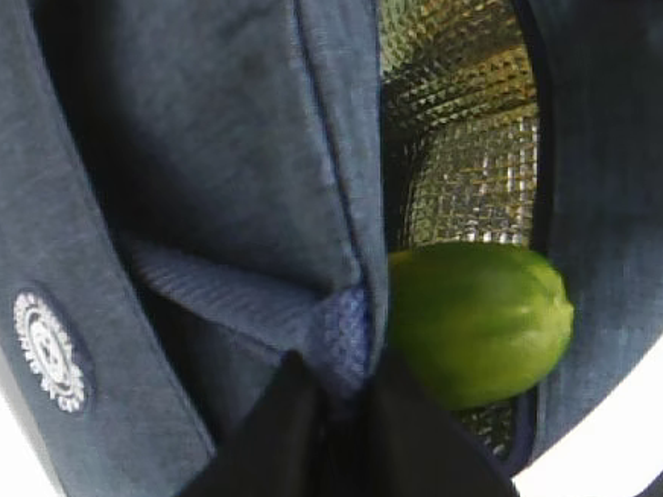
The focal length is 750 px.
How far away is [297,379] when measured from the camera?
0.103 meters

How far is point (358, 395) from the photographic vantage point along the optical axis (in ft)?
0.344

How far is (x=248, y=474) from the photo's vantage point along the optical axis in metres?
0.082

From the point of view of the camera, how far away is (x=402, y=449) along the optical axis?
90mm

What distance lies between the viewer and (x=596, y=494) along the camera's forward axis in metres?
0.406

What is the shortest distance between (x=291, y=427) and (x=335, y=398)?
0.014 m

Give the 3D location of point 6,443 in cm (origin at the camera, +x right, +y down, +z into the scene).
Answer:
(-11.0, 6.6, 26.2)

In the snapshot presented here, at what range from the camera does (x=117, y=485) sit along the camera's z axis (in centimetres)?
19.4

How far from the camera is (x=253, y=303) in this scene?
0.390 ft

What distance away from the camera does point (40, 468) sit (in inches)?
10.44

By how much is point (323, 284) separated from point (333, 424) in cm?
2.0

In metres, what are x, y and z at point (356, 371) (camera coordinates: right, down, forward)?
(0.003, 0.017, 0.104)

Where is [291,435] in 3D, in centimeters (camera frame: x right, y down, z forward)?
(-0.5, 2.2, 9.1)

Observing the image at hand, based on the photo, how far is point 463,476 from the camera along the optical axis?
0.083m
